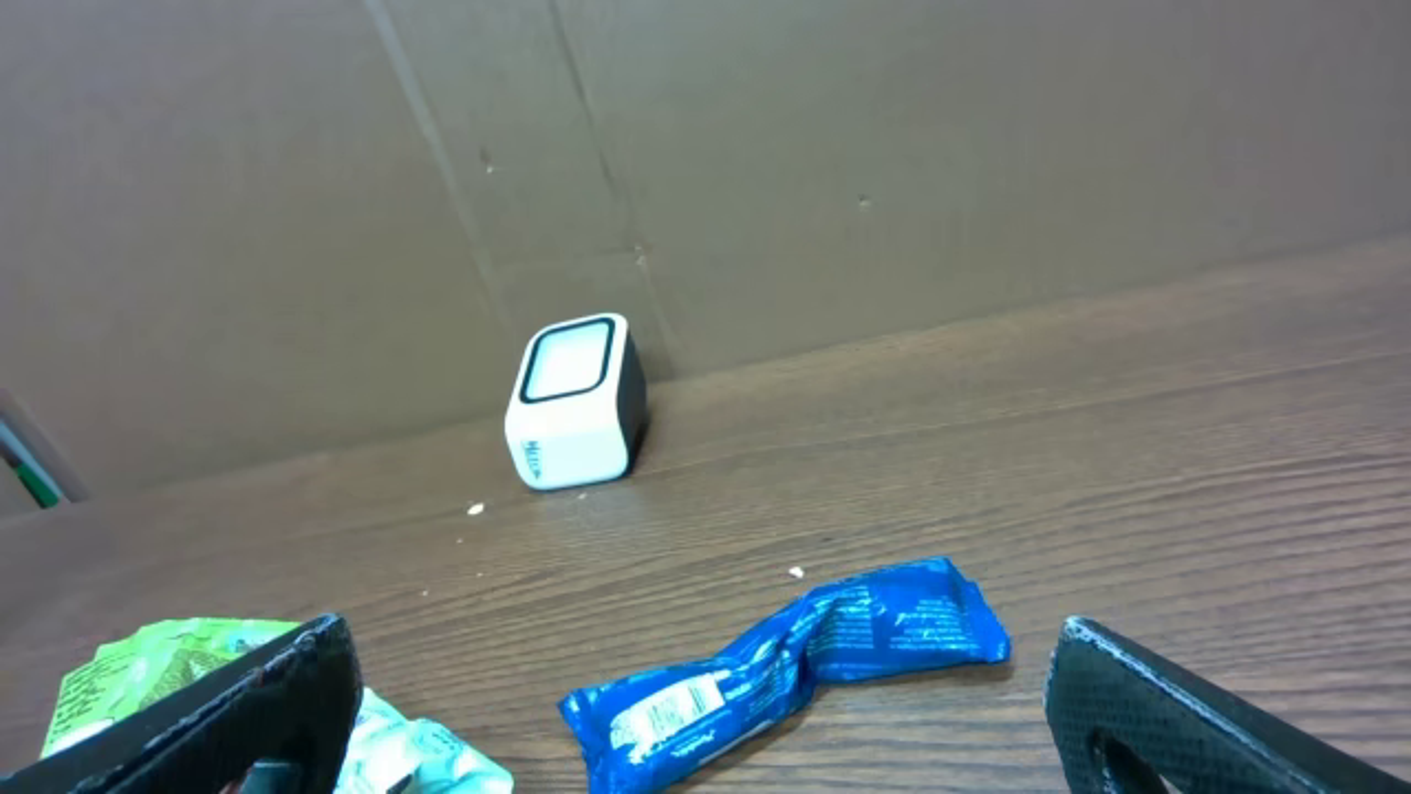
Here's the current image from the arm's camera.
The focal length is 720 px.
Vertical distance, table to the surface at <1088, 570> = 0.0 inches.
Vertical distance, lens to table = 10.1 inches.
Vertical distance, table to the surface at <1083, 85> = 6.4 inches.
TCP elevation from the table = 7.3 inches.
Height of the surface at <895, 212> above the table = 4.0 inches.
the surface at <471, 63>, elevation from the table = 11.9 inches.
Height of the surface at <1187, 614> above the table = 0.0 inches.
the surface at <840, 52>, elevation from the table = 9.0 inches.
